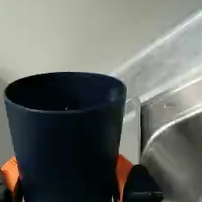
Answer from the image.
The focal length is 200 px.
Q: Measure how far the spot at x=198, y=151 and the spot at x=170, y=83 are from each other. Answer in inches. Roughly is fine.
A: About 6 in.
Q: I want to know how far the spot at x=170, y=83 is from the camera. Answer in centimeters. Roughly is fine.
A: About 49 cm.
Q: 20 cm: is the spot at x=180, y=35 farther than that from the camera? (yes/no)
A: Yes.
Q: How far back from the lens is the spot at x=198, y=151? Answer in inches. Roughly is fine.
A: About 16 in.
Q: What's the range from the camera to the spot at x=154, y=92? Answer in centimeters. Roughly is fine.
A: About 51 cm.
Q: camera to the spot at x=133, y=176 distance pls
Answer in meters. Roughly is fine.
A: About 0.14 m.
